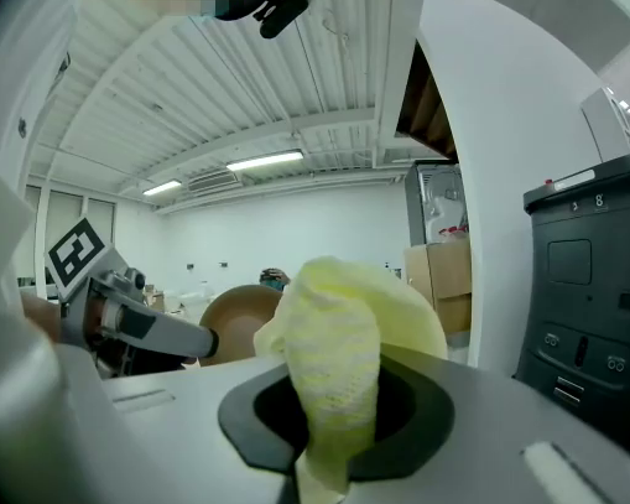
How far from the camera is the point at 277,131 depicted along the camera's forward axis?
2193mm

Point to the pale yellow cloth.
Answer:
(343, 338)

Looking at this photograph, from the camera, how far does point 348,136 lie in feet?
8.210

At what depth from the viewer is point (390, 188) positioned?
342.9cm

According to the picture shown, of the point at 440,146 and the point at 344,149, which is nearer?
the point at 440,146

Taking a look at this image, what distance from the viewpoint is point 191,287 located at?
433.0 cm

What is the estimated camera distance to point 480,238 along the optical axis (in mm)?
588

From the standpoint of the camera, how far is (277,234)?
12.762 feet

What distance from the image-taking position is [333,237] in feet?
11.946

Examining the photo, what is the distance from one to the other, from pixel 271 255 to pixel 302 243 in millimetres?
715

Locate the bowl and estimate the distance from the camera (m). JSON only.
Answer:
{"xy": [240, 318], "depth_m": 0.189}

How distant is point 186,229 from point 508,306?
574.2 centimetres

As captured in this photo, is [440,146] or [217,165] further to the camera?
[217,165]

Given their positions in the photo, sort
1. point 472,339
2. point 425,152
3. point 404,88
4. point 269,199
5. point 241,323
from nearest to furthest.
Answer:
point 241,323 → point 472,339 → point 404,88 → point 425,152 → point 269,199

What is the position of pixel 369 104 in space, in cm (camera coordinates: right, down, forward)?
(60.9, -180.9, 184.6)

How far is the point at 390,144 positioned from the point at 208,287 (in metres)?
4.534

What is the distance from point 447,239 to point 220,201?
457.4 cm

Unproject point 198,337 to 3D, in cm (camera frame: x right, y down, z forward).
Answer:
(-9.3, 6.7, 13.2)

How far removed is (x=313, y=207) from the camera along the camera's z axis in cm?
374.1
